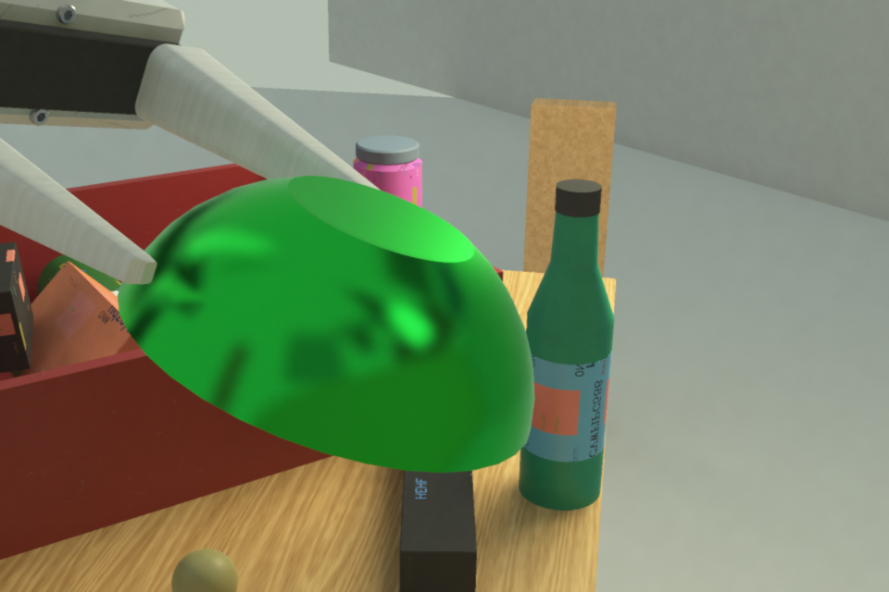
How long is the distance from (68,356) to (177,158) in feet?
11.807

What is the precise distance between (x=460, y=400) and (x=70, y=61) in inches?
5.82

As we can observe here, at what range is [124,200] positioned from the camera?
1107mm

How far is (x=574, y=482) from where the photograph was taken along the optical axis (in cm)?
78.8

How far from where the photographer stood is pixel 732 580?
1.918 meters

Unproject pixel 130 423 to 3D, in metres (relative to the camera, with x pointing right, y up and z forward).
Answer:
(-0.211, -0.085, 0.752)

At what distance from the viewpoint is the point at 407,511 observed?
72.1cm

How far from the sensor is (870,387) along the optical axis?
2607mm

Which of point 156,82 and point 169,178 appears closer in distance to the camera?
point 156,82

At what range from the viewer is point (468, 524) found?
70.9 cm

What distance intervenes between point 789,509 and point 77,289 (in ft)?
5.278

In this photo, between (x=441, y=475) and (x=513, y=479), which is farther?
(x=513, y=479)

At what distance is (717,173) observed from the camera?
4.247 meters

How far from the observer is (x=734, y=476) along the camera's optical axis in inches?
87.80

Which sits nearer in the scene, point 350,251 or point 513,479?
point 350,251

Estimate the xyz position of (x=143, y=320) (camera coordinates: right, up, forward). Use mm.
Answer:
(-52, -4, 193)

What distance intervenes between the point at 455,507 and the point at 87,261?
564mm
